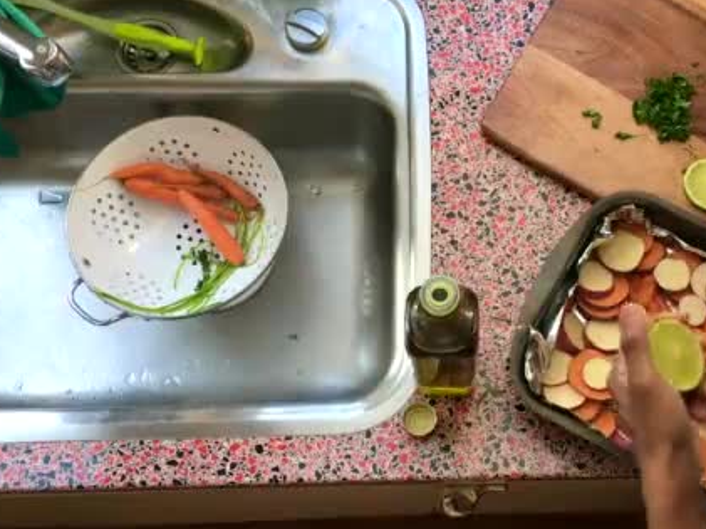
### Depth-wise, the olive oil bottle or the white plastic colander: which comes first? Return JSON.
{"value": "olive oil bottle"}

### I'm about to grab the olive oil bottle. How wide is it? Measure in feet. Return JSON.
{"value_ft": 0.2}

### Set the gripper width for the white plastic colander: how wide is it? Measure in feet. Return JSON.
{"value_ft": 0.8}

